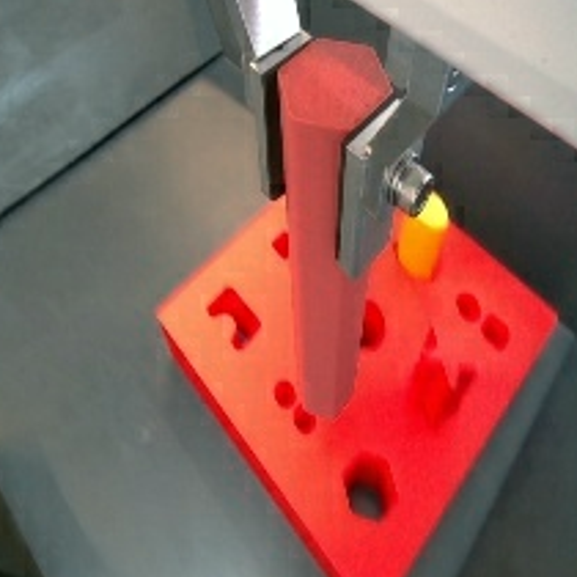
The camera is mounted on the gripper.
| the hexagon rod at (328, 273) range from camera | 0.153 m. |
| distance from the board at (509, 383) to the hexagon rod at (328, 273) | 0.223 m. |
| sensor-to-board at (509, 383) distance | 0.309 m. |
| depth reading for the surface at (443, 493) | 0.277 m. |
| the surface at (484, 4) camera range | 0.068 m. |
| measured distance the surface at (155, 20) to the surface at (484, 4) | 0.555 m. |
